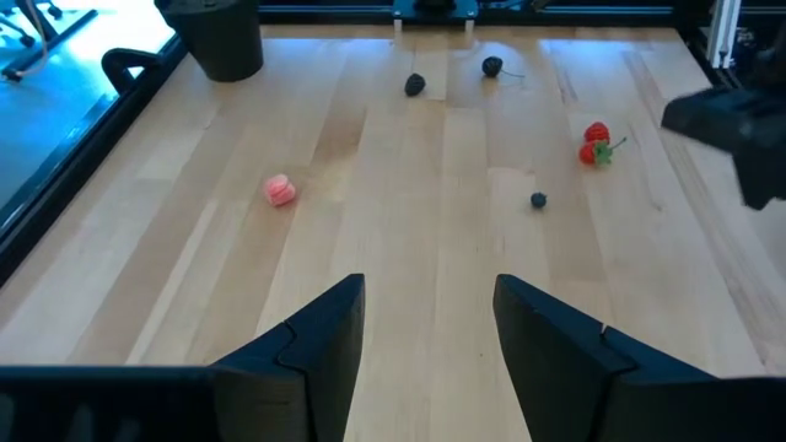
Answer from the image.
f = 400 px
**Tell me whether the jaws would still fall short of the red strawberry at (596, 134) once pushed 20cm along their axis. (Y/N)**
Y.

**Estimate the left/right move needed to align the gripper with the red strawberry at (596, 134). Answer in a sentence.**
Taken left-right from the claw, the red strawberry at (596, 134) is located 199mm right.

